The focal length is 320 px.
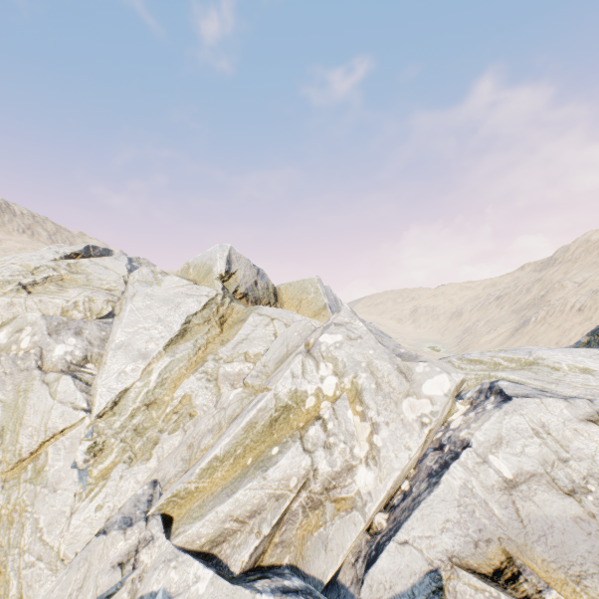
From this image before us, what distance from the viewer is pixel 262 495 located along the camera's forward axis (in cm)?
686

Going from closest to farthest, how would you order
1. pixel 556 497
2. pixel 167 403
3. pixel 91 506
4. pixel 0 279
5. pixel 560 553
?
pixel 560 553 → pixel 556 497 → pixel 91 506 → pixel 167 403 → pixel 0 279

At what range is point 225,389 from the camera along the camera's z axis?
12.9 m

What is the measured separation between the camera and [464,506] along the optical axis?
588 cm

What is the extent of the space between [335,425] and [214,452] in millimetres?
3185

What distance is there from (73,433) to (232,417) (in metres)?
6.56

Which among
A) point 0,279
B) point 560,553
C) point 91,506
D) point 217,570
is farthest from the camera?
point 0,279

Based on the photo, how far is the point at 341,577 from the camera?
19.8 ft

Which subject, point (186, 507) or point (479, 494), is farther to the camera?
point (186, 507)

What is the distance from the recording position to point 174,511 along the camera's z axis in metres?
7.89

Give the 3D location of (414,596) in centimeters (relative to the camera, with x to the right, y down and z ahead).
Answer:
(189, 490, 520)

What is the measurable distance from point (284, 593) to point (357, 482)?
96.2 inches

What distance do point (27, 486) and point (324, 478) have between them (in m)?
11.3

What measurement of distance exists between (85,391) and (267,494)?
9904 mm

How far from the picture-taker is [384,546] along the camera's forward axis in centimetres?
577

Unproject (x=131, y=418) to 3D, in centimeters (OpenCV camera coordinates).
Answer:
(-651, 463, 1223)

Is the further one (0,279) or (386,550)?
(0,279)

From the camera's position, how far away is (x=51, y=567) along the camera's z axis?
9.61 m

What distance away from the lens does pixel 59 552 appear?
32.0ft

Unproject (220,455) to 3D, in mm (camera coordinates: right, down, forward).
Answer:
(-2019, 3982, 8045)

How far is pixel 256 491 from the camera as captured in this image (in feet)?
22.4

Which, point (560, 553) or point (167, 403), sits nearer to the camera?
point (560, 553)

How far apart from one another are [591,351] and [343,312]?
473 inches
